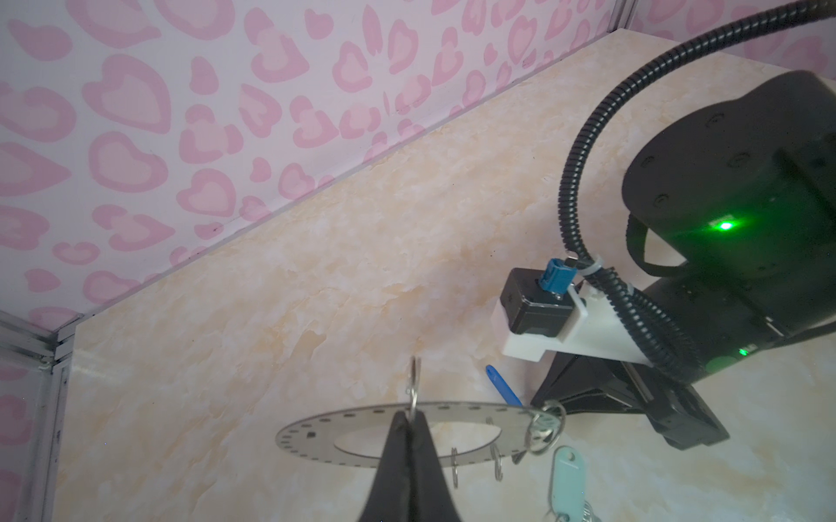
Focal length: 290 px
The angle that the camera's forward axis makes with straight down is 37°.
